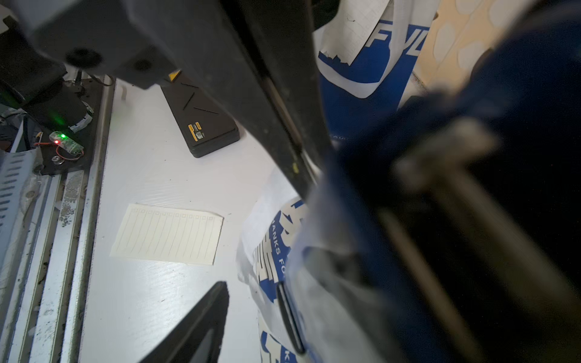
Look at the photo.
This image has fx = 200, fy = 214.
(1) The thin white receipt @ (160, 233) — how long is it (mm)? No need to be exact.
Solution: 144 millimetres
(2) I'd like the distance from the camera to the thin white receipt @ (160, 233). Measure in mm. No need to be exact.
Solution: 300 millimetres
